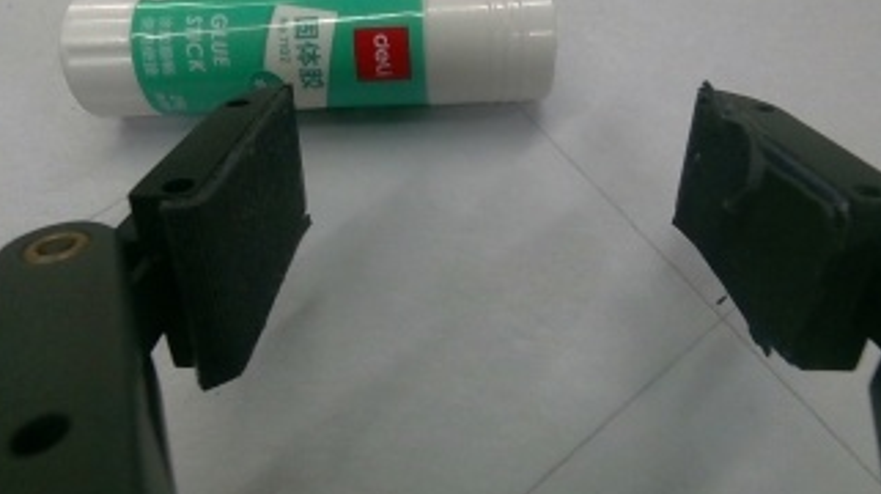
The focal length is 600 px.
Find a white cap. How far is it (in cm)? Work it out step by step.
Position in the image: (94, 26)
Opposite edges: (64, 63), (129, 53)
Span in the image = √((129 − 64)² + (63 − 53)²) = 66 px
Physical span ≈ 1.3 cm
Depth = focal length × physical span / span in the image = 600 × 1.3 / 66 = 11.8 cm
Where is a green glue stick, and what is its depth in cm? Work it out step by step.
Position in the image: (445, 39)
Opposite edges: (61, 57), (555, 37)
Span in the image = √((555 − 61)² + (57 − 37)²) = 494 px
Physical span ≈ 9.9 cm
Depth = focal length × physical span / span in the image = 600 × 9.9 / 494 = 12.0 cm
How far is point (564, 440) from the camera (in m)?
0.106
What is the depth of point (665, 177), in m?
0.128
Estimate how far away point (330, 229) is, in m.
0.124
